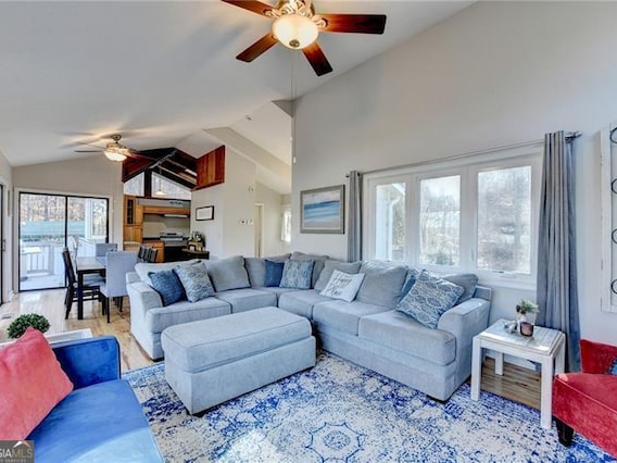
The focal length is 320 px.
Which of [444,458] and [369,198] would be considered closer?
[444,458]

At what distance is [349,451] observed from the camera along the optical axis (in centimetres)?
184

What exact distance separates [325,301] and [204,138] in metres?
5.35

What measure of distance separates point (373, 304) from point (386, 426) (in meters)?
1.40

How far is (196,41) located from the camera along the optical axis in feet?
10.0

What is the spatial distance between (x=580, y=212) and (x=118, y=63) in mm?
4279

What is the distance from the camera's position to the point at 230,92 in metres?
4.64

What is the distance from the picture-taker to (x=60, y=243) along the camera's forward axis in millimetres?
7093

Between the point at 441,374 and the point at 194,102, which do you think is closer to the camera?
the point at 441,374

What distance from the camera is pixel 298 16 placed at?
2189 millimetres

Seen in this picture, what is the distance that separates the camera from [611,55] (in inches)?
94.2

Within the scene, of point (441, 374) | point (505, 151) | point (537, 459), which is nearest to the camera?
point (537, 459)

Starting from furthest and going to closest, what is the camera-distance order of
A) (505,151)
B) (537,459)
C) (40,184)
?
(40,184)
(505,151)
(537,459)

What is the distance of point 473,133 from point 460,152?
22cm

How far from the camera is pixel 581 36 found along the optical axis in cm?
253

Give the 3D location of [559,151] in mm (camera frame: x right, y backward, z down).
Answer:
(2057, -2547, -652)

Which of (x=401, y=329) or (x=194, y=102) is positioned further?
(x=194, y=102)

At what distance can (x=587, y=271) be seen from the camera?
2.53 metres

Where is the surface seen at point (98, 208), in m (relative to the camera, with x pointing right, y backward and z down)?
(-4.97, -7.58, -0.55)

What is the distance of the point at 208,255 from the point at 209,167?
2251mm

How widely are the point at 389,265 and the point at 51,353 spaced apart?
3199 millimetres

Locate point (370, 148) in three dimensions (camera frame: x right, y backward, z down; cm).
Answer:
(85, -428, -113)

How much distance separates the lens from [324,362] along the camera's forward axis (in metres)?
3.08
